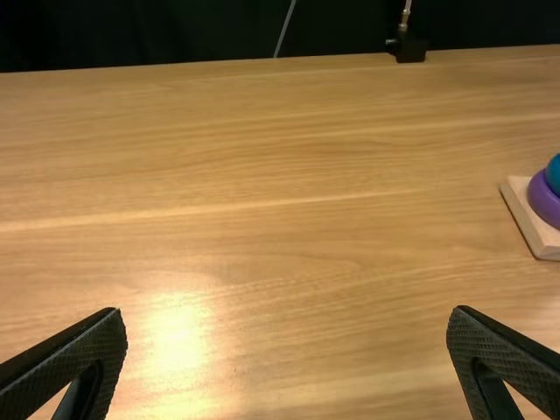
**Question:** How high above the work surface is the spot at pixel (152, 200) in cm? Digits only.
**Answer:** 0.0

